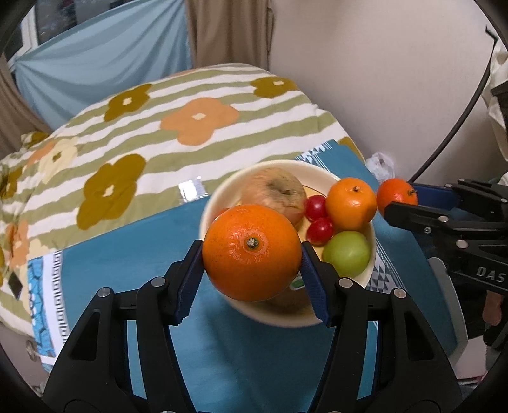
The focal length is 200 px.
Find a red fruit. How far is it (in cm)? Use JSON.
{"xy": [320, 233], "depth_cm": 19.9}
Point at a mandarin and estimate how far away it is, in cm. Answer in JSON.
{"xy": [251, 246], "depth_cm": 8.8}
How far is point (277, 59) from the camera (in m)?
1.043
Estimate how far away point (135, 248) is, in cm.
21.3
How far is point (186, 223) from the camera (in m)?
0.239
